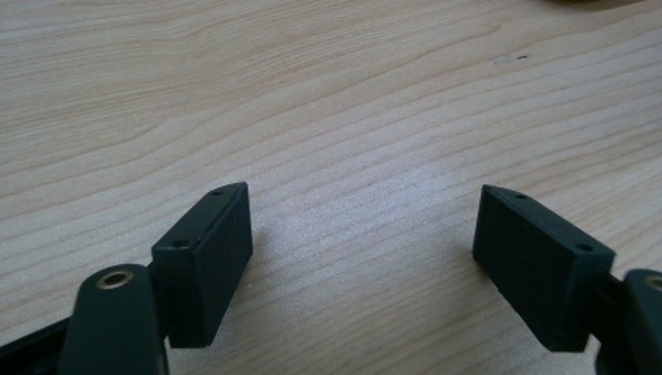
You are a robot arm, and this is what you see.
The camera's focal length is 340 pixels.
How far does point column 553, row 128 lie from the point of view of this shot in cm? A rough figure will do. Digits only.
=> 13
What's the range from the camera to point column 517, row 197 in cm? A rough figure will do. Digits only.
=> 8
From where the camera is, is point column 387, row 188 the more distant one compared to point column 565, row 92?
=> no
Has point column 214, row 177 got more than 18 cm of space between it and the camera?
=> no
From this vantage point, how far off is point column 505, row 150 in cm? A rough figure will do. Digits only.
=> 13
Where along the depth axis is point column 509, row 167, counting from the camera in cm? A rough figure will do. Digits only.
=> 12
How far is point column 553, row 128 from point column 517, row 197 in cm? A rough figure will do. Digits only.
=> 7
